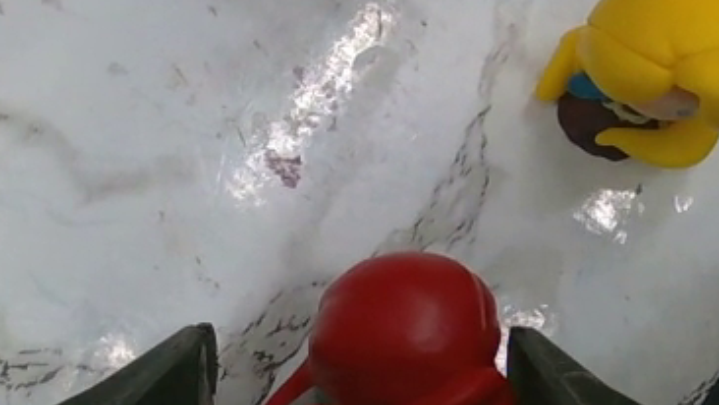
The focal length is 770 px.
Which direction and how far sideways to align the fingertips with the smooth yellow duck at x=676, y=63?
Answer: My estimate is 5.5 centimetres to the right.
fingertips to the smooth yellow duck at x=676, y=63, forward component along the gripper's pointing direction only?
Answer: About 2.7 centimetres.
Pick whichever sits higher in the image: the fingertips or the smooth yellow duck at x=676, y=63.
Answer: In the image, the smooth yellow duck at x=676, y=63 appears higher than the fingertips.
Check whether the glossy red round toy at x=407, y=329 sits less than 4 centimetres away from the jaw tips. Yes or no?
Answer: Yes
